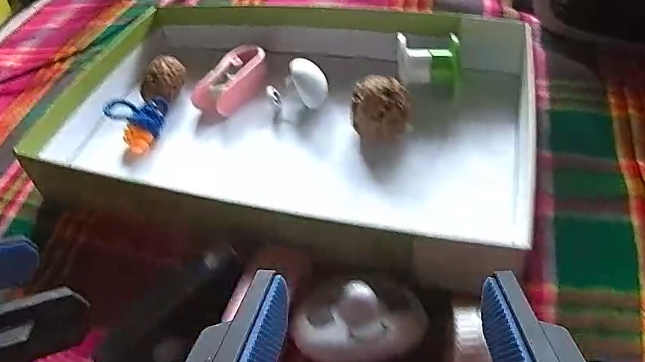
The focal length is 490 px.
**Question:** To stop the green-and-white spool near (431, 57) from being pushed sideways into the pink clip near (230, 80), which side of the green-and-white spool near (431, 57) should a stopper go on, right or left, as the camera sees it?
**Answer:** left

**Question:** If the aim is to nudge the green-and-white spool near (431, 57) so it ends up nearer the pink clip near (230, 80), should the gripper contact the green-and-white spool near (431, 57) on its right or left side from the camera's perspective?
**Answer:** right

